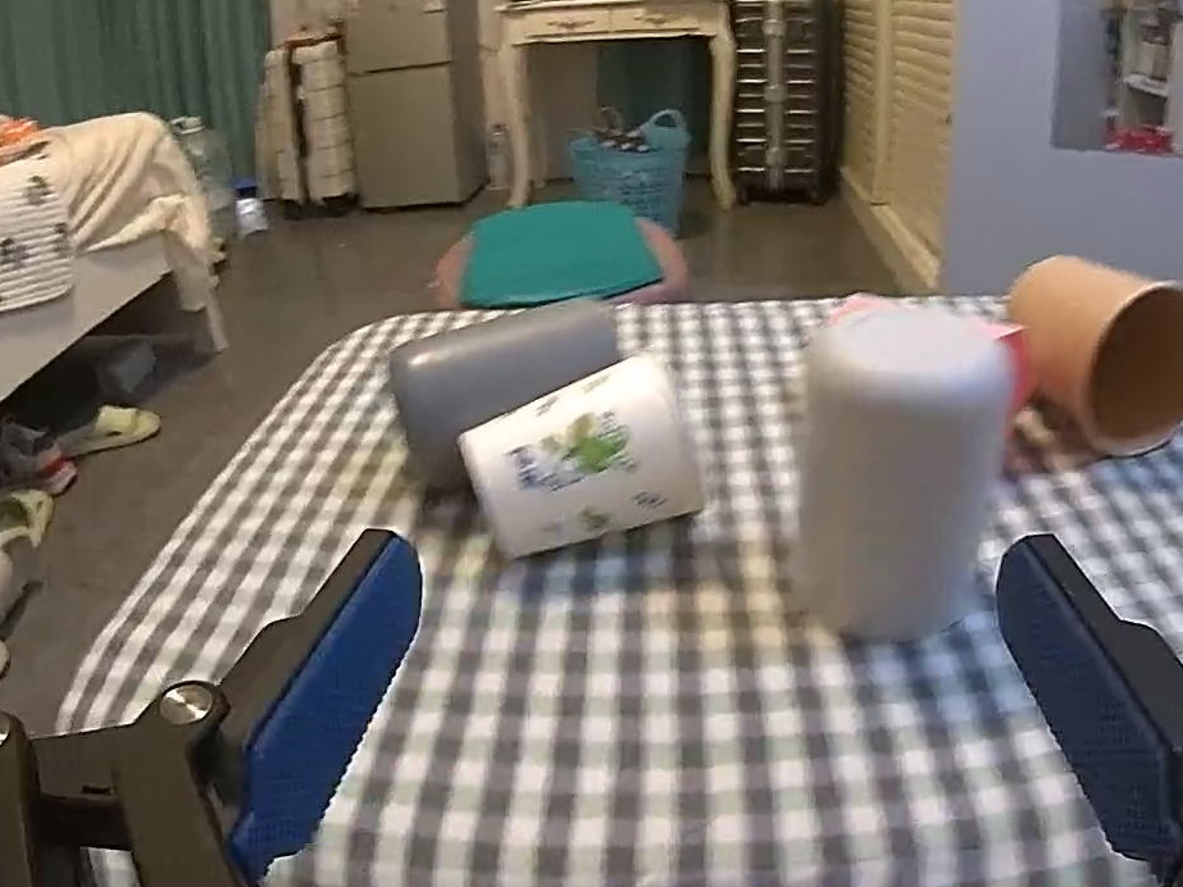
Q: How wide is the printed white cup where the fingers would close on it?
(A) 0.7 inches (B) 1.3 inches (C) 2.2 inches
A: (C)
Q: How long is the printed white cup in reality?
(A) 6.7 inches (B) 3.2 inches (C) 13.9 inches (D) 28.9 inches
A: (B)
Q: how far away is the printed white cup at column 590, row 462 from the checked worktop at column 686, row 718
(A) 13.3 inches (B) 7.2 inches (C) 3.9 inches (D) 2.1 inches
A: (C)
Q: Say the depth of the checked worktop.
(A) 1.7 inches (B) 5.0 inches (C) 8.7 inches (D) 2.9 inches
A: (C)
